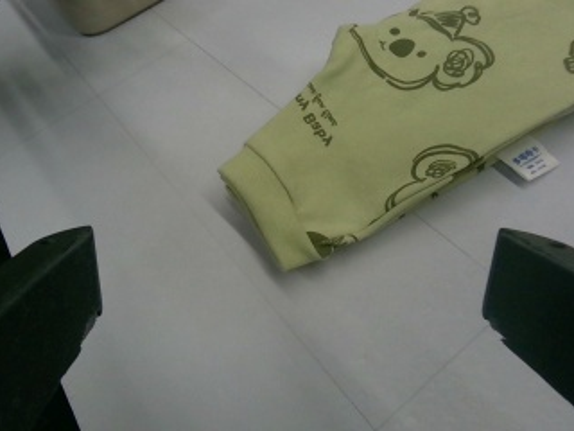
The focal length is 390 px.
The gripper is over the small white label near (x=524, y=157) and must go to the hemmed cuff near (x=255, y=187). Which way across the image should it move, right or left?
Left
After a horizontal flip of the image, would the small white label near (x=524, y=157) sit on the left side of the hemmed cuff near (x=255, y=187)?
Yes
